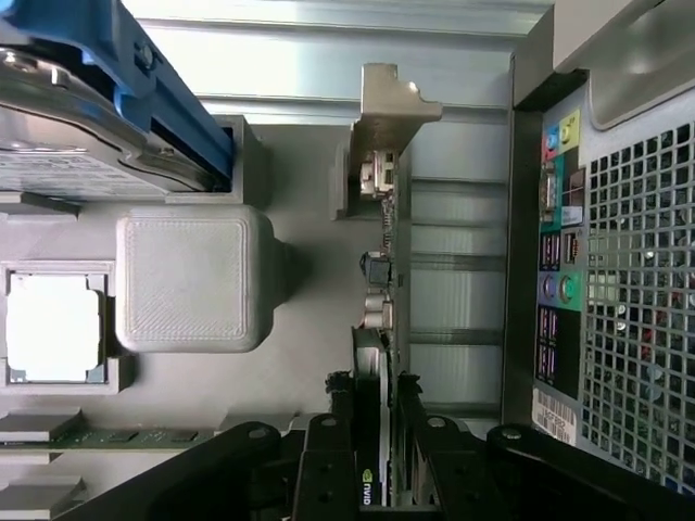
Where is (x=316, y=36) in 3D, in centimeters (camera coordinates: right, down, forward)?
(-1.6, -11.9, 22.1)

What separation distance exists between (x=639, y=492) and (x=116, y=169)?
157 mm

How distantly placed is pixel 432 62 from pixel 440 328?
138 millimetres

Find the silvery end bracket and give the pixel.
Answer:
(379, 121)

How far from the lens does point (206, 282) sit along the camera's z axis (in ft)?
0.26

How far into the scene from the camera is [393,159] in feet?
0.48

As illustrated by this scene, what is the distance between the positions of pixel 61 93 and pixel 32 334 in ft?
0.54

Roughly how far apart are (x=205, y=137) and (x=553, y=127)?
0.15 m

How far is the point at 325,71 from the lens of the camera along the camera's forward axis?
0.724 ft

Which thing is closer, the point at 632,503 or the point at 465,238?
the point at 632,503

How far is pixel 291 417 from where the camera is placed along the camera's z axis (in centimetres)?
21.7

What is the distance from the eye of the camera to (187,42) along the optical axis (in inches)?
8.69

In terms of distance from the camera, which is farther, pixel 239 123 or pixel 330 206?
pixel 330 206

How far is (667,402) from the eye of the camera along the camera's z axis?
0.13m

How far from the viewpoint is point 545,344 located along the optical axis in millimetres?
199

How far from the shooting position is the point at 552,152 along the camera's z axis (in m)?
0.19

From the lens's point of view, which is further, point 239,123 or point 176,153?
point 239,123

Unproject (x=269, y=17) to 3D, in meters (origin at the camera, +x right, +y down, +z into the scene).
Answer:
(-0.040, -0.129, 0.220)

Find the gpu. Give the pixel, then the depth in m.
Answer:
[379,314], 0.152 m
